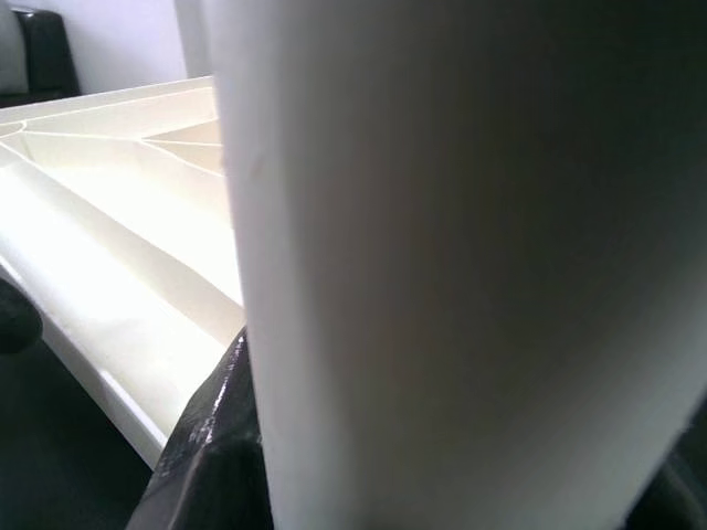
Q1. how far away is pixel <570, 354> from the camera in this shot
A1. approx. 0.067 metres

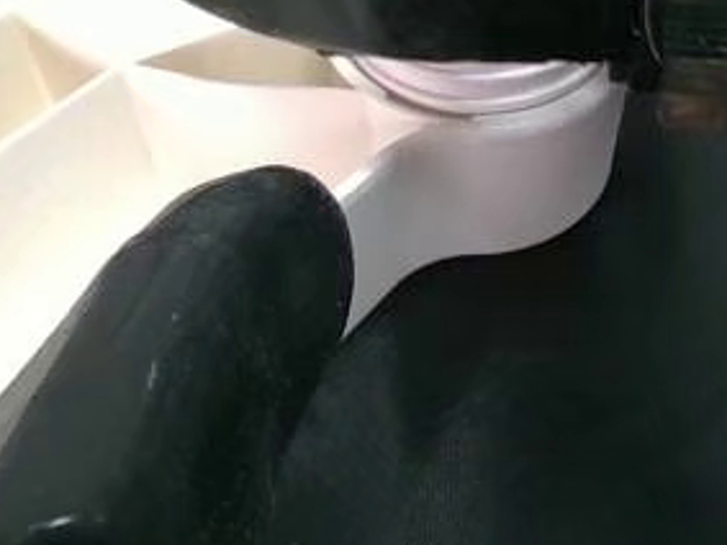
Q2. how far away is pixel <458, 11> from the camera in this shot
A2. approx. 0.126 metres

